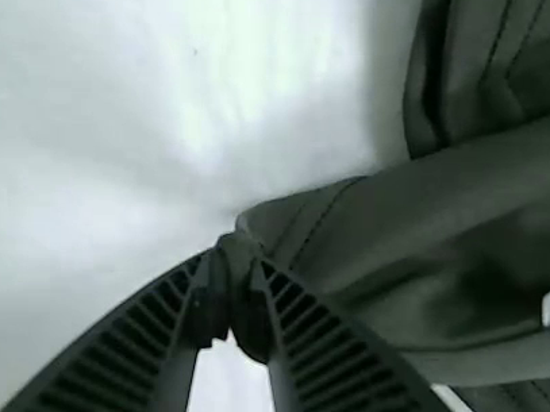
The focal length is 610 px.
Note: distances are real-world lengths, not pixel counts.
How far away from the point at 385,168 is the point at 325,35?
0.04 metres

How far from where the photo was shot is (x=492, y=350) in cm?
14.8

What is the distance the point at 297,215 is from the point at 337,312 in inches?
1.76

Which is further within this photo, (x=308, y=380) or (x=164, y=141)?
(x=164, y=141)

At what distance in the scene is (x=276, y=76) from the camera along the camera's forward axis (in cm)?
14.0

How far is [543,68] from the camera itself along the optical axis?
5.13 inches

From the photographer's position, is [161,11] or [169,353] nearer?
[169,353]

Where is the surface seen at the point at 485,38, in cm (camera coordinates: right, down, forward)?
(4.4, -3.5, 12.6)

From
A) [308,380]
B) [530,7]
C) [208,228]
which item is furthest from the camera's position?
[208,228]

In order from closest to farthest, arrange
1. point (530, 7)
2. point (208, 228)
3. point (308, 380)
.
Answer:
point (308, 380) < point (530, 7) < point (208, 228)

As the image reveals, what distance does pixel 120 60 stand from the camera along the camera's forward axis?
0.453 ft

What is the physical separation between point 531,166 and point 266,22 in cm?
6.5

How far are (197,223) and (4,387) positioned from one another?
7.8cm

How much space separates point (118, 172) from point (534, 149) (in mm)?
96

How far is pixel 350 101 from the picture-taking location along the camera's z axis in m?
0.14

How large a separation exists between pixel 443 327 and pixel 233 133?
0.07 meters

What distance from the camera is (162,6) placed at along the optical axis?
133mm

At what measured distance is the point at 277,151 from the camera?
0.15 m

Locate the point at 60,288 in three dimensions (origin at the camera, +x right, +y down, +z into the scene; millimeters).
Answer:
(-57, 22, 164)

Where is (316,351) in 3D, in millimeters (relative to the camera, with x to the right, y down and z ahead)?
(7, 23, 96)

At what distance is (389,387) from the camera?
8.8cm

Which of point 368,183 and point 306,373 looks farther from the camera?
point 368,183

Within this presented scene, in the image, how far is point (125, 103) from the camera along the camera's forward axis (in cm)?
14.2
